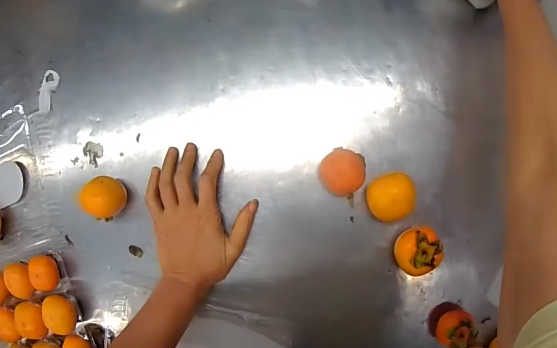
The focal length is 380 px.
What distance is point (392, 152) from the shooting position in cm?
40.5

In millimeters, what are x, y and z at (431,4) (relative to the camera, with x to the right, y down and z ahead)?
(189, -217, 408)

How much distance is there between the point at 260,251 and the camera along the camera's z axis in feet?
1.344

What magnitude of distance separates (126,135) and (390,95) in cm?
30.8

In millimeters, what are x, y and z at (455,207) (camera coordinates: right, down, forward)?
(207, 39, 402)

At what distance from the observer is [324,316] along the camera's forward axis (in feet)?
1.322

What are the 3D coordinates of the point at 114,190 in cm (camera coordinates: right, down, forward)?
(-18.1, 1.7, 38.3)

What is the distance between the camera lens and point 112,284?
40.9 centimetres

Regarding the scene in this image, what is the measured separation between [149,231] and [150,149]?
0.309 ft

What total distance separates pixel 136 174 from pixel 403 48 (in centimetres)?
34.4

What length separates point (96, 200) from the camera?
37.1 cm

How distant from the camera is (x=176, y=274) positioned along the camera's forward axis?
0.366 meters

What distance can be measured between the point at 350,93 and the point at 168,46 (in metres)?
0.221

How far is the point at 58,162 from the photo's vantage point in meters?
0.417

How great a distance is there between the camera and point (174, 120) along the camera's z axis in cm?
41.2

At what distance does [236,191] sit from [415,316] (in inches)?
10.10

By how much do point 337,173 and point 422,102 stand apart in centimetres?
13.9

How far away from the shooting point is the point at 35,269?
1.224 ft

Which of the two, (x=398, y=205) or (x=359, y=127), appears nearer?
(x=398, y=205)
